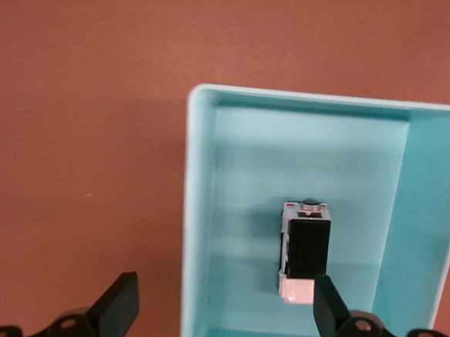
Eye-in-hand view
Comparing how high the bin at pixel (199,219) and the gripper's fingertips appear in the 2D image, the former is higher.
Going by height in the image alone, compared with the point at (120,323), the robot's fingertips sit higher.
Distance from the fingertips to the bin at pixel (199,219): 5.7 inches.
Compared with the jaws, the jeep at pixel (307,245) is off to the right.
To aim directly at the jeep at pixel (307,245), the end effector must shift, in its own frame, down.
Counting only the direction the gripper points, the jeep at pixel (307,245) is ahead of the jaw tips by 5.8 inches.
